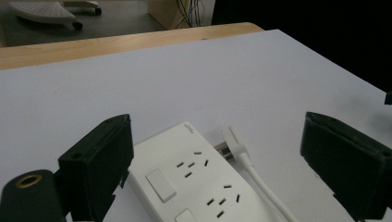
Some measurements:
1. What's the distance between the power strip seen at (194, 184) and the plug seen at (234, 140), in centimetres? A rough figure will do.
Approximately 6 centimetres.
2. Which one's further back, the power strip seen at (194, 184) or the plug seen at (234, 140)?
It's the plug.
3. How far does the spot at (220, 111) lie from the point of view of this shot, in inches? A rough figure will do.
It's 12 inches away.
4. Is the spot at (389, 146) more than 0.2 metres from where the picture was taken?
Yep
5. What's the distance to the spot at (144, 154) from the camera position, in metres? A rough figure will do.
0.19 metres from the camera.
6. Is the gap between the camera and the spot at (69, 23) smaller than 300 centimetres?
Yep
